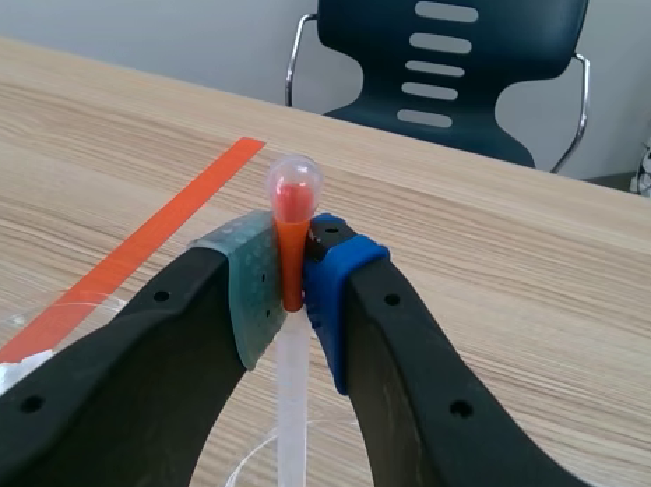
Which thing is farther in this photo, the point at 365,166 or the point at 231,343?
the point at 365,166

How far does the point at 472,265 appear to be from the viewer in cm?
31.9

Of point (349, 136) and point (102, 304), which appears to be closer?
point (102, 304)

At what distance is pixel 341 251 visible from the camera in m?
0.103

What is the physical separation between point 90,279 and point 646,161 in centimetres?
164.5

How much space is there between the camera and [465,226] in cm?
34.8

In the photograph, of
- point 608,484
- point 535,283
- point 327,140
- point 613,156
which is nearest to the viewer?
point 608,484

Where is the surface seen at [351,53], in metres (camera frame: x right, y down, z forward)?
(0.048, -0.350, 0.992)

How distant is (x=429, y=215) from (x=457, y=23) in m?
0.701

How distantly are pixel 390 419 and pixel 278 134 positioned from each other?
0.363 metres

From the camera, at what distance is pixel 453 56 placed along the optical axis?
0.972 m

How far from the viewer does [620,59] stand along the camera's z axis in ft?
4.449

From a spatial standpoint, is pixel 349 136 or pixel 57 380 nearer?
pixel 57 380

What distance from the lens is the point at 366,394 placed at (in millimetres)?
90

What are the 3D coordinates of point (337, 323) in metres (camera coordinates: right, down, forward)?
(0.002, 0.015, 0.101)

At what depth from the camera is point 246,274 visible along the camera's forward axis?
0.350 ft

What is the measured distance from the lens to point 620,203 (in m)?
0.383

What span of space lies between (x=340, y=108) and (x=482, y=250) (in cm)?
79.3

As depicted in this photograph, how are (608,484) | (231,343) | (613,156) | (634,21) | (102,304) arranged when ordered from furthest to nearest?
(613,156), (634,21), (102,304), (608,484), (231,343)

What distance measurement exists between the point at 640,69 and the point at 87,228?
151.3 centimetres

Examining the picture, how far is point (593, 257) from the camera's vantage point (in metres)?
0.333

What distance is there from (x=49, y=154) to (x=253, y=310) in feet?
1.063

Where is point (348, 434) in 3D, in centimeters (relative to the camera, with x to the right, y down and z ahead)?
(1.0, 7.9, 22.9)
